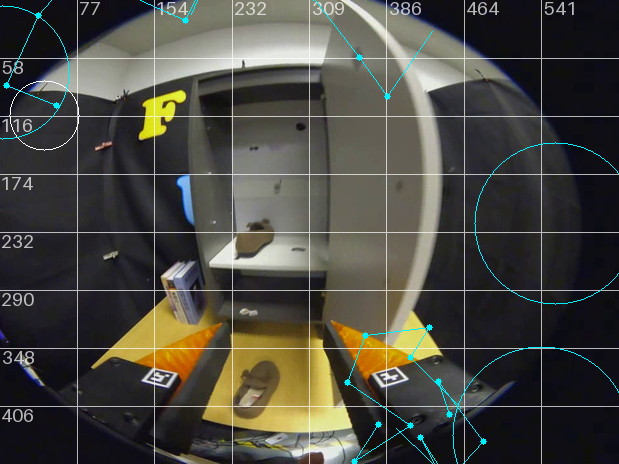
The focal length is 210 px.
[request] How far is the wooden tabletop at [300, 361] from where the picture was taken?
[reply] That's 513 mm.
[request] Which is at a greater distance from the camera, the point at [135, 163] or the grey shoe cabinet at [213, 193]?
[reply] The point at [135, 163] is more distant.
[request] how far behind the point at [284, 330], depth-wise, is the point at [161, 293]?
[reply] Looks like 272 mm.
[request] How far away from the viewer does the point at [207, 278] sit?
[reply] It's 531 mm away.
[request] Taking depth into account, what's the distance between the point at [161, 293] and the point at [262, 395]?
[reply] Roughly 931 mm in a straight line.
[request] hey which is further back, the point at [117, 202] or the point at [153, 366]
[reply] The point at [117, 202] sits farther back.
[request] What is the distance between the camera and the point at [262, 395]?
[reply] Around 355 mm.
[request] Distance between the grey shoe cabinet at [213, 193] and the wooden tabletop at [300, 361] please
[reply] The distance is about 625 mm.
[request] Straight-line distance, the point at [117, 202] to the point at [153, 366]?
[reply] 1151 mm or so.
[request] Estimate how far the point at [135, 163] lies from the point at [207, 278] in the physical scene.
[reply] Close to 838 mm.
